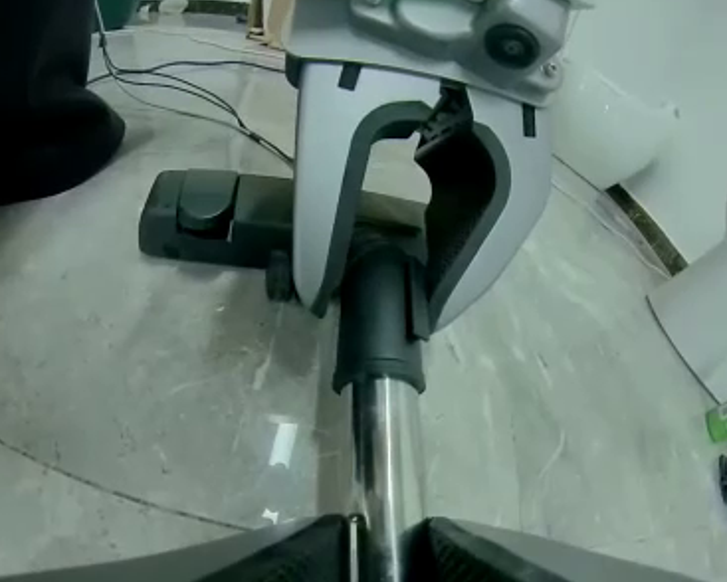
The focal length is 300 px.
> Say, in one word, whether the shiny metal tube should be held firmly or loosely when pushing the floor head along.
Firmly
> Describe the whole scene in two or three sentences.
A pale gripper with dark-lined fingers is positioned around the dark end of a shiny metal tube, which appears to be a vacuum cleaner wand with a dark floor head. The floor is glossy, pale and marbled, with thin cables running across it toward the upper left. Dark fabric is visible at the left, and smooth white objects stand along the right side.
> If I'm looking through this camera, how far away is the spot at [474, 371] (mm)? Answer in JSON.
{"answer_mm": 205}
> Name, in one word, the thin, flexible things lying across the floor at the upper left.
Cables
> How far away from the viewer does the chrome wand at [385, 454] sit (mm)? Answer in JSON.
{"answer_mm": 99}
